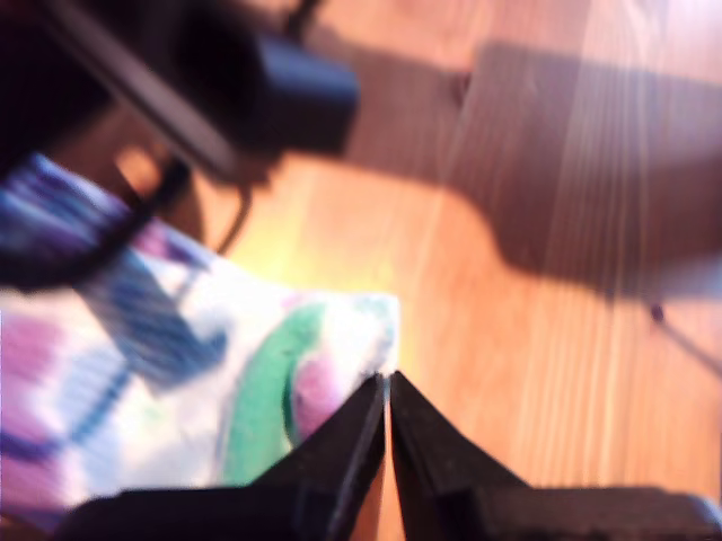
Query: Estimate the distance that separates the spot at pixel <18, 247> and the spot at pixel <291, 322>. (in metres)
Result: approximately 0.074 meters
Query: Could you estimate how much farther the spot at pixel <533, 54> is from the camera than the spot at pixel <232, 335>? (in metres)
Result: approximately 0.079 meters
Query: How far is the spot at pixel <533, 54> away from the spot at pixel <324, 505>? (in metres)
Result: approximately 0.217 meters
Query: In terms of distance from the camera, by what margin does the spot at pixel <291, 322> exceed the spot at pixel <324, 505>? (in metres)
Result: approximately 0.084 meters
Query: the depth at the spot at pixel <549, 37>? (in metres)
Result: approximately 0.231 meters
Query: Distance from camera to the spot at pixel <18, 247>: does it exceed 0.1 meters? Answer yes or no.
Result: yes
